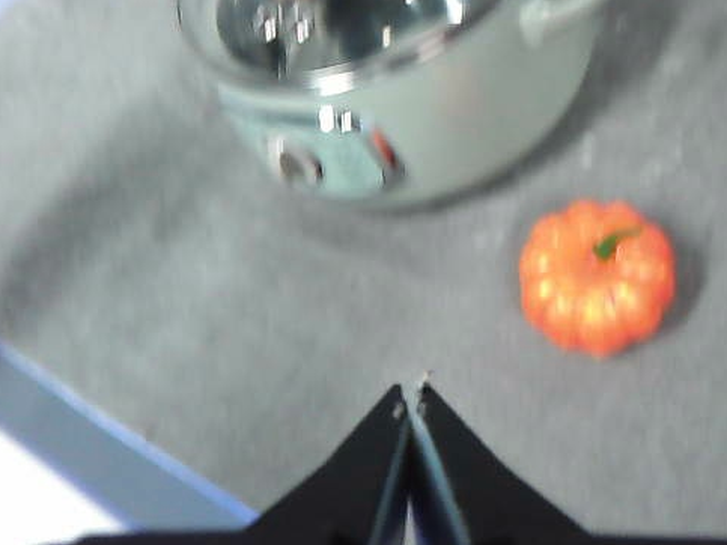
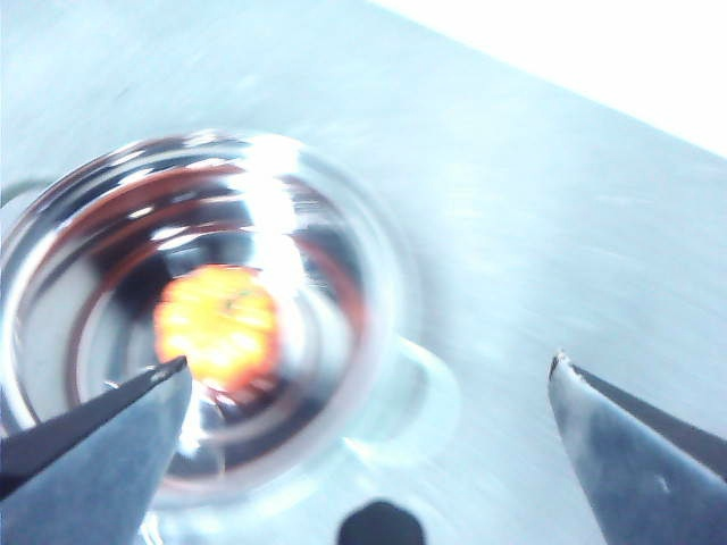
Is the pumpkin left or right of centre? left
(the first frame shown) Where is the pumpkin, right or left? right
